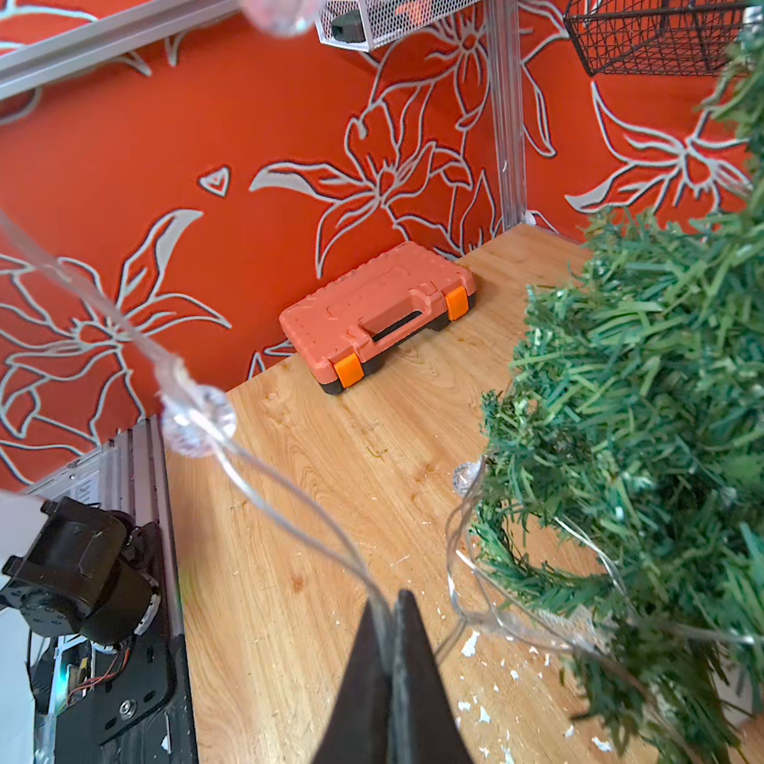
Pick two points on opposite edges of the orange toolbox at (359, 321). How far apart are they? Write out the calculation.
Real size ≈ 26.3 cm
Opposite edges: (303, 357), (453, 263)
Size in the image = √((453 − 303)² + (357 − 263)²) = 177 px
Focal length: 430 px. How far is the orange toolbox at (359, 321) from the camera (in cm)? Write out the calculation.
Depth = focal length × real size / size in the image = 430 × 26.3 / 177 = 63.9 cm
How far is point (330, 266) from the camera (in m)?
0.72
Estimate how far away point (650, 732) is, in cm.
16.0
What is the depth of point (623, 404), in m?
0.15
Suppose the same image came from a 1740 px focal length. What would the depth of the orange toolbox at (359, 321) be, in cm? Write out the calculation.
Depth = focal length × real size / size in the image = 1740 × 26.3 / 177 = 258.5 cm
